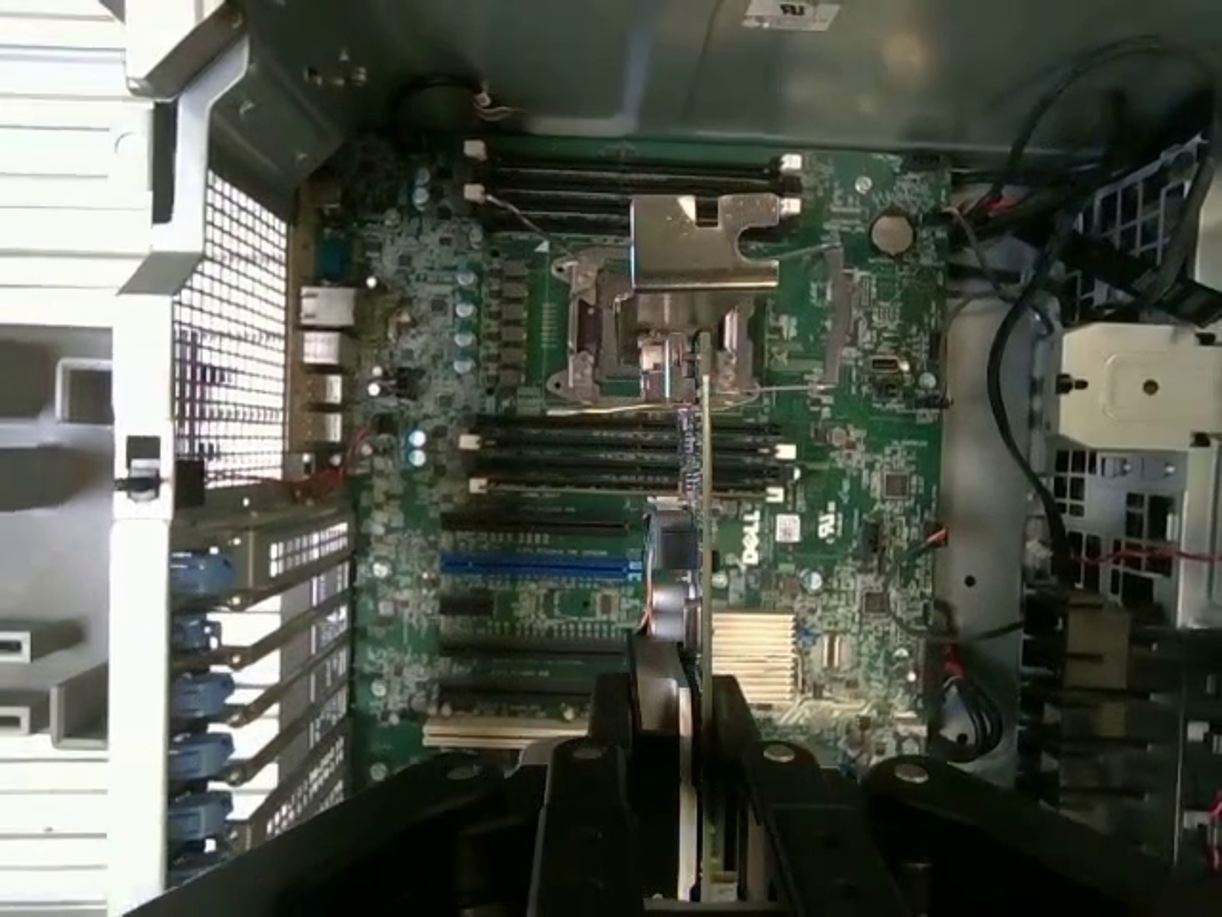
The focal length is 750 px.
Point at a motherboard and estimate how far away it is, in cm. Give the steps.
Location: (510, 469)
Edge pixels: (346, 460), (938, 448)
Span in the image = sqrt((938 - 346)^2 + (460 - 448)^2) = 592 px
Physical span: about 28.6 cm
Distance from the camera = focal length * physical span / span in the image = 750 * 28.6 / 592 = 36.2 cm
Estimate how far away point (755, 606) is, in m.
0.367
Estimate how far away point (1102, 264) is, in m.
0.324
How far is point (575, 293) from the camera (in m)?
0.357
